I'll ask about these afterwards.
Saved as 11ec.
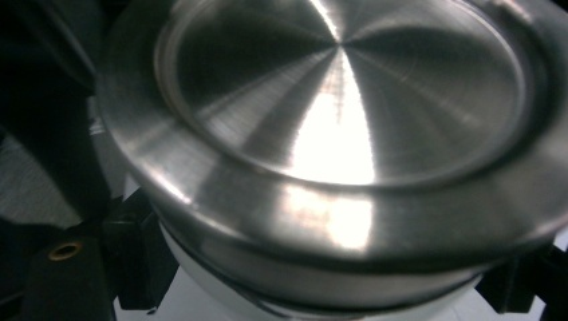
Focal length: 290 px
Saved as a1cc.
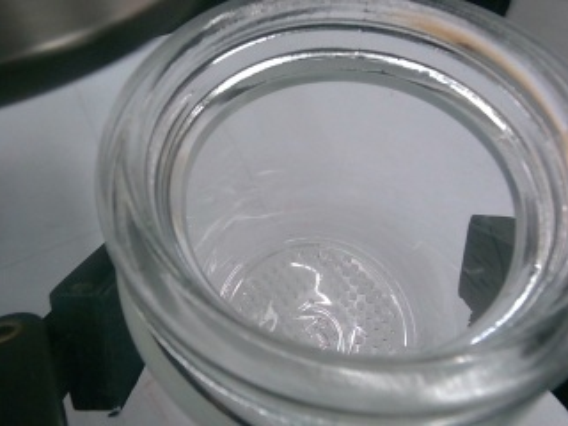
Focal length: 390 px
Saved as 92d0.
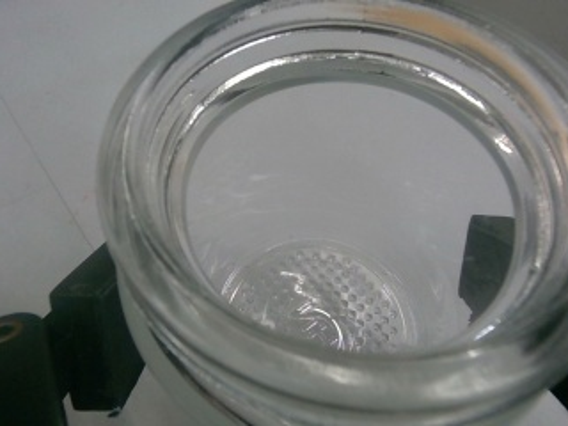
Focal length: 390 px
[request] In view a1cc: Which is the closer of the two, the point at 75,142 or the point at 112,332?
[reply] the point at 112,332
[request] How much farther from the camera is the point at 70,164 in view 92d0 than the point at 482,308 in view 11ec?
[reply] 5.5 cm
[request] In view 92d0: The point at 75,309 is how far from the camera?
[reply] 6.4 cm
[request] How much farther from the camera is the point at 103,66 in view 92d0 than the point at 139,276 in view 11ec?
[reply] 21.1 cm
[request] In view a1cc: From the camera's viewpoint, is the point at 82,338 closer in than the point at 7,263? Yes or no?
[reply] yes
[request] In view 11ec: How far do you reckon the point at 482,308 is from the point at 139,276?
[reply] 19.3 cm
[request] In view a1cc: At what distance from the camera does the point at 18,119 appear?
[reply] 34.5 cm
